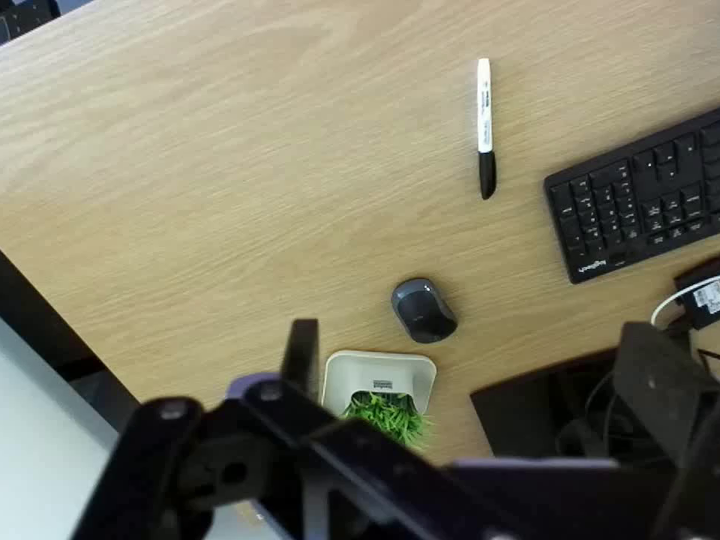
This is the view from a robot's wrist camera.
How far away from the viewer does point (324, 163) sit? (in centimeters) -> Roughly 55.8cm.
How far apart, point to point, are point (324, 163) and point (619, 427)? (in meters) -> ~0.505m
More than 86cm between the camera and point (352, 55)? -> no
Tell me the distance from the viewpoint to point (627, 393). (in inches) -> Looks like 6.1in.
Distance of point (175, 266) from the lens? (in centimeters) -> Approximately 62.9cm.
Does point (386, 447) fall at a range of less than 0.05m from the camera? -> no
